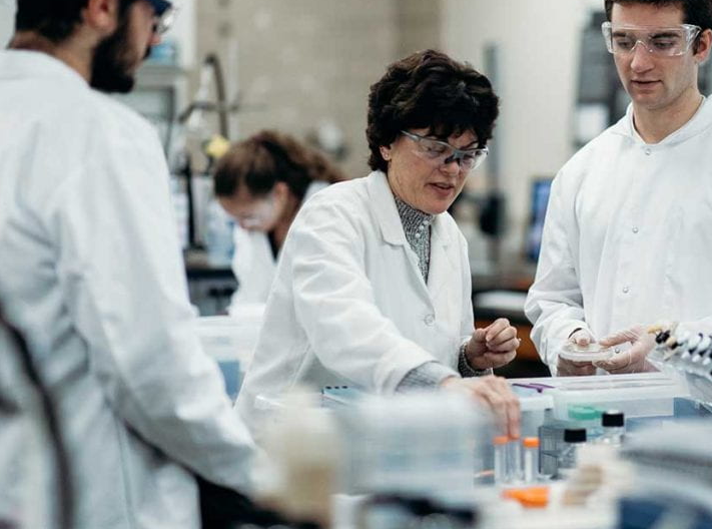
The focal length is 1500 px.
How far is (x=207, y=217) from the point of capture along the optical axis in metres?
5.87

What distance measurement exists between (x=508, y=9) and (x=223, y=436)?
5.83 metres

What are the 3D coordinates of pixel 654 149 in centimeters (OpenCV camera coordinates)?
(60, -23, 297)

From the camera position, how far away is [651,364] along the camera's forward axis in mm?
2690

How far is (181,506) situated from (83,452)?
0.16 metres

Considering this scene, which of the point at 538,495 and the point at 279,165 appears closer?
the point at 538,495

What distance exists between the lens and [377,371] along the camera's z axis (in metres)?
2.38

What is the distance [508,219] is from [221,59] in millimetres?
1728

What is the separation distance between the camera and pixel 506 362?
8.85 feet

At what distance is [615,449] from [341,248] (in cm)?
59

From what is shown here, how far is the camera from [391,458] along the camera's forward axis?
1463 millimetres

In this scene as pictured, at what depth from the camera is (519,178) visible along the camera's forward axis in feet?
24.6

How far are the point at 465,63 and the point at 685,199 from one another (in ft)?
1.76

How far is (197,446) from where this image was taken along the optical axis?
197cm

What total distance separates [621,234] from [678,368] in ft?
1.46

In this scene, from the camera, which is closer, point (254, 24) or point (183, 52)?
point (183, 52)

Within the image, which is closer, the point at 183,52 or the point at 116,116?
the point at 116,116

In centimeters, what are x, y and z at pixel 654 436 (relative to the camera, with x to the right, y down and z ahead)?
(33, 19, 163)

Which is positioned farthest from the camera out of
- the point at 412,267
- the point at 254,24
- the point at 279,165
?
the point at 254,24

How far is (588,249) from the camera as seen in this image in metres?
3.03

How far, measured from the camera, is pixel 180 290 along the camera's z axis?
6.37 feet

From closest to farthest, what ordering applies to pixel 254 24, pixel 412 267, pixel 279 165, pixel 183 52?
1. pixel 412 267
2. pixel 279 165
3. pixel 183 52
4. pixel 254 24

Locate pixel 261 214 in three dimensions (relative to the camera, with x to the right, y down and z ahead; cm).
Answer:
(-28, -15, 446)
